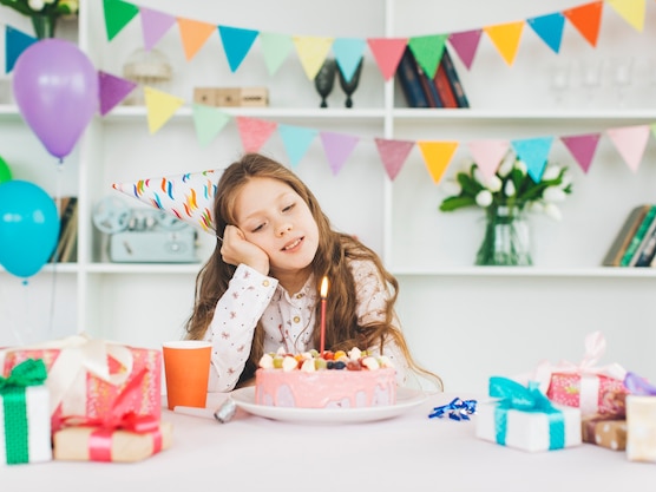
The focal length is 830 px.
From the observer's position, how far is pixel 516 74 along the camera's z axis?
303 centimetres

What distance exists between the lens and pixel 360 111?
9.15 feet

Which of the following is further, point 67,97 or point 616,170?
point 616,170

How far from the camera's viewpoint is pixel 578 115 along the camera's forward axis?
2760 mm

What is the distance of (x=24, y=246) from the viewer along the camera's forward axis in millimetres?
2565

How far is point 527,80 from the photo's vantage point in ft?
9.94

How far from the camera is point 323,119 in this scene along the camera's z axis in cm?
295

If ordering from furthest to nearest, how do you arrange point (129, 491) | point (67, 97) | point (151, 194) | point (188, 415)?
1. point (67, 97)
2. point (151, 194)
3. point (188, 415)
4. point (129, 491)

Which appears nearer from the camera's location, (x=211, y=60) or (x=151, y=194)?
(x=151, y=194)

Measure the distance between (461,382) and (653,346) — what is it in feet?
2.32

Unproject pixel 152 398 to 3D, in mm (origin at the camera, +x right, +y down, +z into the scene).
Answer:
(-186, 161, 878)

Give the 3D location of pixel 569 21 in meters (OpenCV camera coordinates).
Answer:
(0.85, -0.79, 2.92)

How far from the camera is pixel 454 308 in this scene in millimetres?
3070

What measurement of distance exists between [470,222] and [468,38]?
67 cm

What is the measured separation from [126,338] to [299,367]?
219 centimetres

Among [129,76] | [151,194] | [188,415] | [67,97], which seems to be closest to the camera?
[188,415]

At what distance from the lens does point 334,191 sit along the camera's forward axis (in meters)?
3.06

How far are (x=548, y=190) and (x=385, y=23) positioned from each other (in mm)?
808

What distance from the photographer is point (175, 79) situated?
9.99ft

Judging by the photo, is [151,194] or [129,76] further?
[129,76]

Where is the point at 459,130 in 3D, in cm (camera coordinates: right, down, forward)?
(48, -42, 302)

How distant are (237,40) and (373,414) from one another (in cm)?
205

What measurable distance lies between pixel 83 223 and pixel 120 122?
1.46 ft
